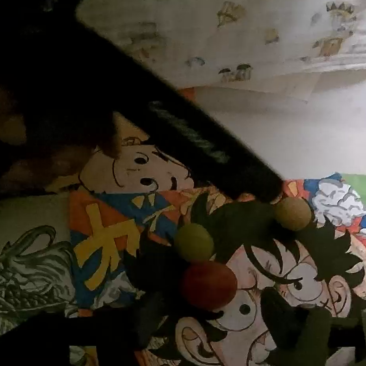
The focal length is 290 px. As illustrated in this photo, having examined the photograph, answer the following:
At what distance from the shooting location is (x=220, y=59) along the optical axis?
0.290 meters

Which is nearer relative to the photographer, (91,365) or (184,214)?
(91,365)

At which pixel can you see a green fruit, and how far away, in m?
(194, 242), 0.184 m

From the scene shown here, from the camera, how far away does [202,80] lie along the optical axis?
11.93 inches

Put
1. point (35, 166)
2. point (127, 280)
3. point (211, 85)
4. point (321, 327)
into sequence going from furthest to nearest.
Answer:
point (211, 85)
point (127, 280)
point (35, 166)
point (321, 327)

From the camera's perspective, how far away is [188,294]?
0.161 m

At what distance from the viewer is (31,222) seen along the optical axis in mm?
192

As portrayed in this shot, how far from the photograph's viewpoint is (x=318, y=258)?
0.680 ft

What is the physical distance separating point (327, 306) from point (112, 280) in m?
0.148

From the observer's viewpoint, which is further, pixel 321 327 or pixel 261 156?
pixel 261 156

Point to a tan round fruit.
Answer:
(293, 214)

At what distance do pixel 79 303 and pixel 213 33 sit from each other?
0.260 m

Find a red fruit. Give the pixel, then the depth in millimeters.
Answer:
(208, 285), 158 millimeters

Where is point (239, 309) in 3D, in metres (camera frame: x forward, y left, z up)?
(0.170, -0.035, -0.079)

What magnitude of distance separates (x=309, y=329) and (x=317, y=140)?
320mm

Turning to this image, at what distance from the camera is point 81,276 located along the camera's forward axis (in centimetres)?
17.0

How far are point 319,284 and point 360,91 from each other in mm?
324

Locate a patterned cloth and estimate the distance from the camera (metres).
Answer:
(249,22), 0.266 metres

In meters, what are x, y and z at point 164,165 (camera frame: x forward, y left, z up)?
(0.263, 0.017, 0.016)

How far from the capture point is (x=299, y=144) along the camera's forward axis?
0.326 metres

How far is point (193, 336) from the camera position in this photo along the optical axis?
154 millimetres
